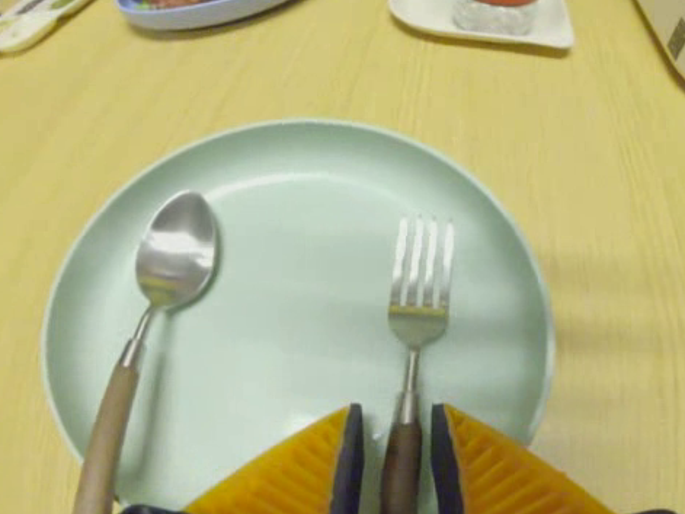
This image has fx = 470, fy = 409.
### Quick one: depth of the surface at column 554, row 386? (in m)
0.167 m.

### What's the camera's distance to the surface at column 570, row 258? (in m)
0.197 m.

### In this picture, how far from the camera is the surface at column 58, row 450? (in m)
0.168 m.

